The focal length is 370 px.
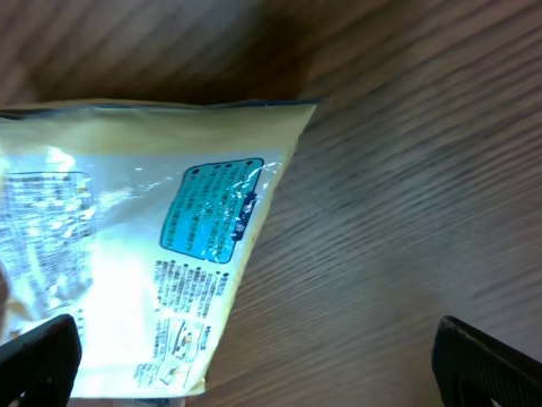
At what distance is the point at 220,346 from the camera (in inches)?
9.63

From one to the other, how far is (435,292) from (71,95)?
0.701 ft

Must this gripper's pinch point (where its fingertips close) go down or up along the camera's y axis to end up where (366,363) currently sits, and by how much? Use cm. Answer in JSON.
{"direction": "down", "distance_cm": 7.3}

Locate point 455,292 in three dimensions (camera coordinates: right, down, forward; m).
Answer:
(0.105, 0.050, 0.212)

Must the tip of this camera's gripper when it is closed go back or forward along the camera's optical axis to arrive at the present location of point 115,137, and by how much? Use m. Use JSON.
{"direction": "forward", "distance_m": 0.022}

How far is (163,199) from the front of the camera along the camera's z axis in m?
0.132

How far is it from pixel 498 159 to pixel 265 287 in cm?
13.4

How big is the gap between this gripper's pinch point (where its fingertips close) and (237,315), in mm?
140

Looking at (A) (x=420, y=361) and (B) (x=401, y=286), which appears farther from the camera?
(A) (x=420, y=361)

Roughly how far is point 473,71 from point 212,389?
0.851 ft

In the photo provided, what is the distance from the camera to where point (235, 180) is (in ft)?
0.426

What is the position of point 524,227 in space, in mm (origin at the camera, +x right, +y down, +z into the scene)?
(127, 12, 188)

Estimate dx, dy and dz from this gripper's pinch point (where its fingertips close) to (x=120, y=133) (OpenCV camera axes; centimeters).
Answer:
(-4.5, -5.7, 2.2)

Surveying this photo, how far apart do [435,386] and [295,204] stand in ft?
0.589

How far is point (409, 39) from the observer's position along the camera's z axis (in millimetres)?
143

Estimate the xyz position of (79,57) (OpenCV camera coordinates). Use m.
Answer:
(-0.080, -0.061, 0.148)

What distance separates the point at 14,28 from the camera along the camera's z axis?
5.62 inches

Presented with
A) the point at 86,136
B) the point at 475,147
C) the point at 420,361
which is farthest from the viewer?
the point at 420,361

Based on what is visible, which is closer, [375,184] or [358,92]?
[358,92]

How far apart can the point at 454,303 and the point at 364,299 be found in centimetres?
5.2

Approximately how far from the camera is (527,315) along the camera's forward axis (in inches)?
8.67

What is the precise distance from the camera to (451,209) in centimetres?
18.4

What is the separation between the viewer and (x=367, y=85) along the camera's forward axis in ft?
0.501

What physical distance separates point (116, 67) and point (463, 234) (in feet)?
0.601

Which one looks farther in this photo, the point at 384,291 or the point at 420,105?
the point at 384,291

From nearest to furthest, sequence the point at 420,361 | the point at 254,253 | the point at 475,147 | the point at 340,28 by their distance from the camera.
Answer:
the point at 340,28 → the point at 475,147 → the point at 254,253 → the point at 420,361

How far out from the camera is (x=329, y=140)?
0.543 feet
